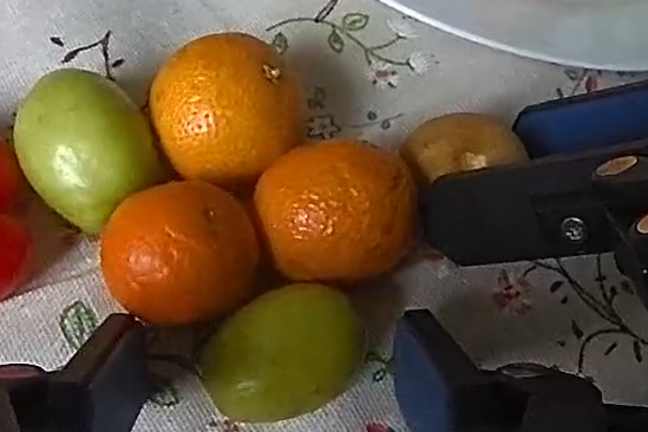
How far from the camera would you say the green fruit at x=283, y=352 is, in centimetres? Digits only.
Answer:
15.3
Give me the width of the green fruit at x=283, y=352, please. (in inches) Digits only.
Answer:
1.2
